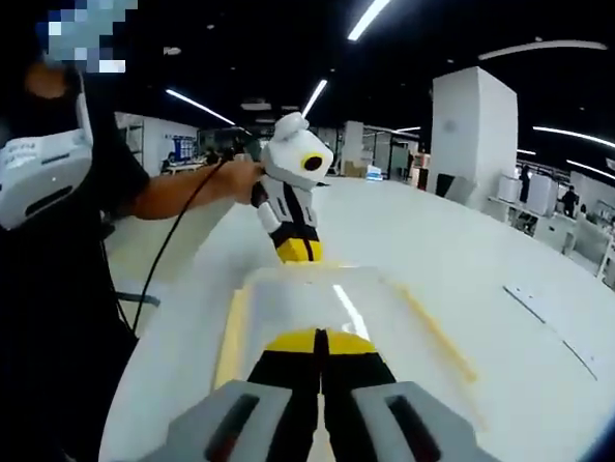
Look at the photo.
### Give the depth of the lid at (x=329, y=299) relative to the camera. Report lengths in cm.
28.8 centimeters

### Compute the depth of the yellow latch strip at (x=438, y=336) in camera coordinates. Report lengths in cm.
20.8 centimeters

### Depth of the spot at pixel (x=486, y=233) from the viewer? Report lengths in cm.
58.0 centimeters

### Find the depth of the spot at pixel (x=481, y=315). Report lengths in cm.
22.6 centimeters

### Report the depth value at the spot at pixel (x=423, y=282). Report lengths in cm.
32.4 centimeters

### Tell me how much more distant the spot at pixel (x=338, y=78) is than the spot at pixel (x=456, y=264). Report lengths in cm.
321.9 centimeters

